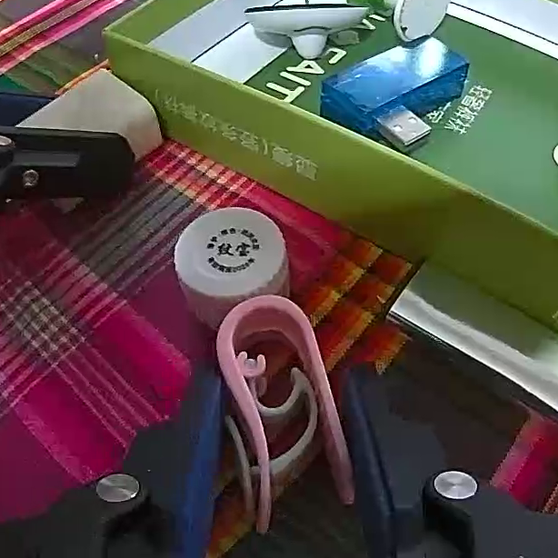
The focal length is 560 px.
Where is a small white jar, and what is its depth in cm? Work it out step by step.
Location: (233, 263)
Edge pixels: (179, 284), (284, 237)
Size in pixels = √((284 - 179)² + (284 - 237)²) = 115 px
Real size ≈ 2.7 cm
Distance = focal length · real size / size in pixels = 560 · 2.7 / 115 = 13.1 cm
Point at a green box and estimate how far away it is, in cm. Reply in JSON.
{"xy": [373, 194], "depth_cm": 13.6}
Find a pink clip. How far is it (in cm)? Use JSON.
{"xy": [274, 385], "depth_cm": 12.2}
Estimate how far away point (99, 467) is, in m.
0.12
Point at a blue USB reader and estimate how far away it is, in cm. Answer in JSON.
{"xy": [392, 90], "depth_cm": 16.7}
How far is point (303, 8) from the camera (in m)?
0.18
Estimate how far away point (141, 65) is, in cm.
15.8
